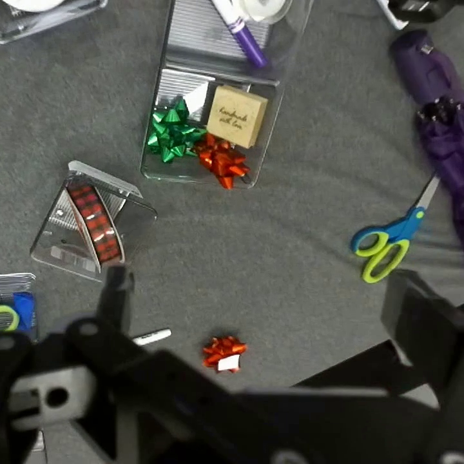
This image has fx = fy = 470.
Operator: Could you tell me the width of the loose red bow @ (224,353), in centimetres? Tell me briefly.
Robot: Edge to edge, the loose red bow @ (224,353) spans 5.4 cm.
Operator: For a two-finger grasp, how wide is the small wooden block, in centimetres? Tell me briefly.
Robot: The small wooden block is roughly 5.8 cm across.
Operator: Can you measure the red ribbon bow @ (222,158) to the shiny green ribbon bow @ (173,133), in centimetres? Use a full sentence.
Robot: In the real scene, the red ribbon bow @ (222,158) and the shiny green ribbon bow @ (173,133) are separated by 6.1 cm, point to point.
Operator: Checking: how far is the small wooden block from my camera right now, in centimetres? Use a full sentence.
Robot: From the viewpoint of this photo, the small wooden block is 49.2 cm away.
